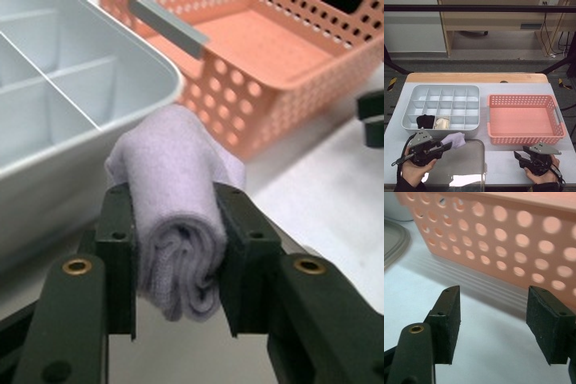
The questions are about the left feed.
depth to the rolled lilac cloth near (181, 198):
8.6 centimeters
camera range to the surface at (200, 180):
9.5 centimeters
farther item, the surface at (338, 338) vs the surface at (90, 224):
The surface at (90, 224)
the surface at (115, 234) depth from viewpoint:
7.5 centimeters
